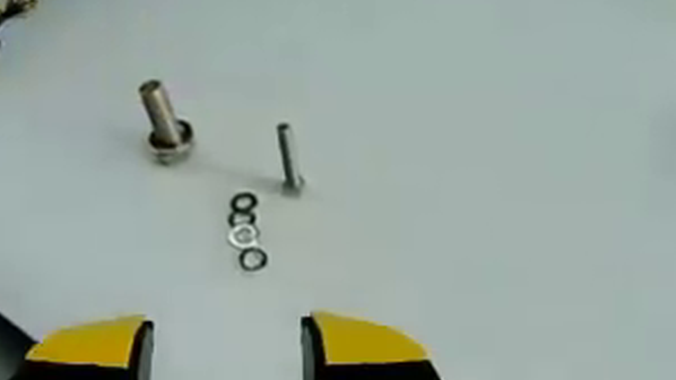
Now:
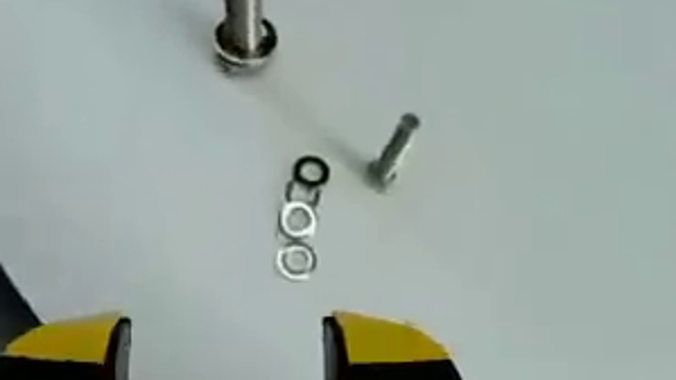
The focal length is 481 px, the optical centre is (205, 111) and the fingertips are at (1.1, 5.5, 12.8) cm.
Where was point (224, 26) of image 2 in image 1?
[154, 133]
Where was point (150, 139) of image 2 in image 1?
[121, 222]
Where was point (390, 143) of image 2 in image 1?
[283, 154]
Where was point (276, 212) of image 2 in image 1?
[225, 236]
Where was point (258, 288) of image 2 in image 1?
[227, 287]
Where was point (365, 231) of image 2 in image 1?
[298, 229]
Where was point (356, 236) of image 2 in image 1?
[291, 234]
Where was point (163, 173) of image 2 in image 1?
[137, 239]
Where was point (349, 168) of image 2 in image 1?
[270, 191]
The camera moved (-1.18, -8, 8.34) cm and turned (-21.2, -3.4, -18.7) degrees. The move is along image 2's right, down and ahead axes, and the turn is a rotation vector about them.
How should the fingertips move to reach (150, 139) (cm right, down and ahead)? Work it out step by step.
Match in image 1: (121, 222)
Lens distortion: small
Corrected for the turn = (121, 222) rotated by (21.2, 3.4, 18.7) degrees = (149, 17)
Disparity in y = 17 - 139 = -122 px
Pixels from centre = 17 - 111 = -94 px
Depth = (focal length * move down - pixels from centre * move ahead) / disparity = (481 * (-8) - (-94) * 8.34) / (-122) = (-3848 - (-783.96)) / (-122) = -3064.04 / (-122) = 25.1 cm
Right of the camera = (x - centre x) * depth / focal length = (150 - 205) * 25.1 / 481 = -2.9 cm
Down from the camera = (y - centre y) * depth / focal length = (139 - 111) * 25.1 / 481 = 1.5 cm
Offset = (right, down, depth) - fingertips = (-2.9, 1.5, 25.1) - (1.1, 5.5, 12.8) = (-4.0, -4.0, 12.3) cm
Between the fingers? no
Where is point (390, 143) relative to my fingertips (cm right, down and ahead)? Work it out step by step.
Match in image 1: (283, 154)
Lens distortion: small
Corrected for the turn = (283, 154) rotated by (21.2, 3.4, 18.7) degrees = (326, 4)
Disparity in y = 4 - 143 = -139 px
Pixels from centre = 4 - 111 = -107 px
Depth = (focal length * move down - pixels from centre * move ahead) / disparity = (481 * (-8) - (-107) * 8.34) / (-139) = (-3848 - (-892.38)) / (-139) = -2955.62 / (-139) = 21.3 cm
Right of the camera ≈ 8.6 cm
Down from the camera ≈ 1.5 cm
Offset = (right, down, depth) - fingertips = (8.6, 1.5, 21.3) - (1.1, 5.5, 12.8) = (7.5, -4.0, 8.5) cm
Between the fingers? no
